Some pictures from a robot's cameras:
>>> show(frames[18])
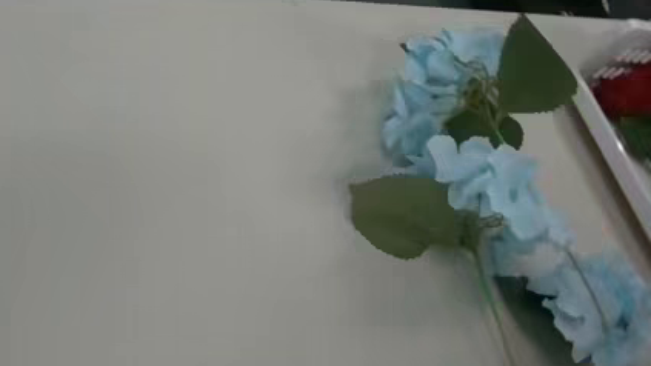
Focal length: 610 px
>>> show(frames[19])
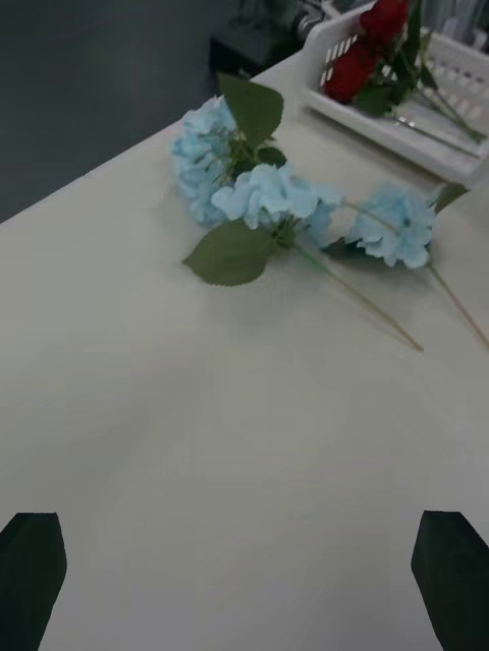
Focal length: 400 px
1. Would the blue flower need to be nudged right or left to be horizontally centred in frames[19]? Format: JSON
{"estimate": "left"}
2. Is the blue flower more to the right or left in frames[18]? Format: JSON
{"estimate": "right"}
